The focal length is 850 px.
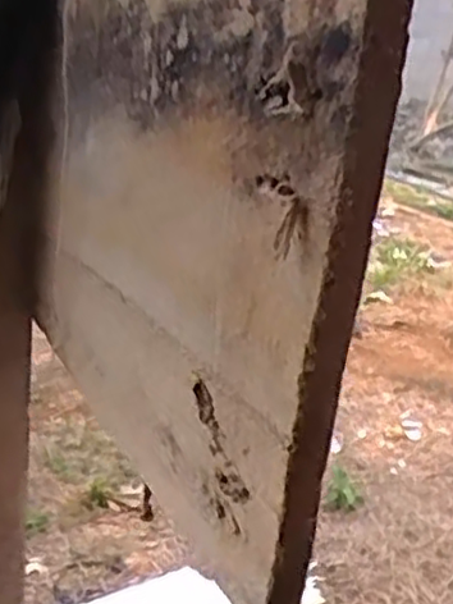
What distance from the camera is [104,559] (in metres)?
1.348

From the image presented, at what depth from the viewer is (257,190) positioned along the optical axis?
194 mm

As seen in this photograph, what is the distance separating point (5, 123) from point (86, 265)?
8.7 centimetres

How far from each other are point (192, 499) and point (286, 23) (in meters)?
0.128

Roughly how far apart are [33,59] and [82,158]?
6.8cm

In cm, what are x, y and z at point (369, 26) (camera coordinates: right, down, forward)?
(2.6, -5.0, 15.4)

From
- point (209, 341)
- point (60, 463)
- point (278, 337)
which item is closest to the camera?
point (278, 337)

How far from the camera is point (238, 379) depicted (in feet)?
0.673

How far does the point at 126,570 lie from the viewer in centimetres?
132.6

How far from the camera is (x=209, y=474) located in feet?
0.736

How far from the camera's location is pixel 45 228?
0.402 m

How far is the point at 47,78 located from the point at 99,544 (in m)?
1.134

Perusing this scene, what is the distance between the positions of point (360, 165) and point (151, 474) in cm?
13.8

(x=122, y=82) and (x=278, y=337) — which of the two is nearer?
(x=278, y=337)

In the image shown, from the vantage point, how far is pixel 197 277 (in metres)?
0.225

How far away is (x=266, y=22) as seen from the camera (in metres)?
0.186

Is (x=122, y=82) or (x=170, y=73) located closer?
(x=170, y=73)

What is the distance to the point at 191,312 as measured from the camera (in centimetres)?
23.2

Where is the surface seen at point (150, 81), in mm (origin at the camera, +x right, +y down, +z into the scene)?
(-22, -63, 250)

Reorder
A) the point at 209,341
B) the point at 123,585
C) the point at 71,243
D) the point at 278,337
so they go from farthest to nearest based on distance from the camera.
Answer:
1. the point at 123,585
2. the point at 71,243
3. the point at 209,341
4. the point at 278,337

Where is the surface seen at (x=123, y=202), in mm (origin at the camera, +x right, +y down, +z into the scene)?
(-33, -31, 276)

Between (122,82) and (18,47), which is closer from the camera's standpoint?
(122,82)

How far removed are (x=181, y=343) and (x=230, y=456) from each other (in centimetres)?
4.2
